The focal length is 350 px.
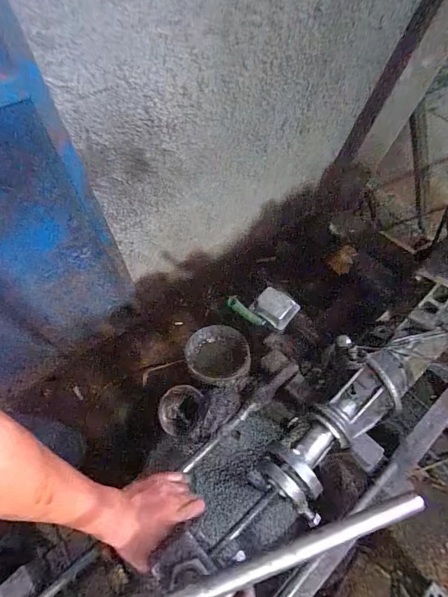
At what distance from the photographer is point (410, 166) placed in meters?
1.543

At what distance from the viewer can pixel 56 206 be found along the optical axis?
84.8 cm

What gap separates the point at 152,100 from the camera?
824mm

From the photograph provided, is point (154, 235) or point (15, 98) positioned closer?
point (15, 98)

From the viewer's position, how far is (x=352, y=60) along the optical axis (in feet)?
3.618

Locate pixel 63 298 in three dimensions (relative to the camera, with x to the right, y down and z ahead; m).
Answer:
(-0.497, -0.001, 1.073)

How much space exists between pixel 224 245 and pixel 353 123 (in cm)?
67.5

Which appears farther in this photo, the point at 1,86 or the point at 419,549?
the point at 419,549

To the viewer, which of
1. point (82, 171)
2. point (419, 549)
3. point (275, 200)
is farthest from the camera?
point (275, 200)

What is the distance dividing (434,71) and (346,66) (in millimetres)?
304

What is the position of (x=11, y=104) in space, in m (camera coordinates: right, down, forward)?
(-0.386, -0.351, 0.626)

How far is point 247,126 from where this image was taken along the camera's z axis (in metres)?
1.057

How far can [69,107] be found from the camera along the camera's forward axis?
729mm

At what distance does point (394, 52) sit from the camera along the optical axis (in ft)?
3.839

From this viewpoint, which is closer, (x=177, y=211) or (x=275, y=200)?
(x=177, y=211)

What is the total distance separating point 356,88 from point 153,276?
0.982m

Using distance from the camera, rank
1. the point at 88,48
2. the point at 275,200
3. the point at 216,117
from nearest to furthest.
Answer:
the point at 88,48
the point at 216,117
the point at 275,200

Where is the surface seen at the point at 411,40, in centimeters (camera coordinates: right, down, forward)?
(62.0, -85.3, 113.9)

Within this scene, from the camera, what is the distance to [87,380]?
1.309 metres

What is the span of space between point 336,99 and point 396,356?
40.27 inches

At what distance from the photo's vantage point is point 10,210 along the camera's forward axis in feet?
2.549

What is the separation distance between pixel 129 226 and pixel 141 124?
30.5 centimetres

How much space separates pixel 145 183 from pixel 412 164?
4.014 feet
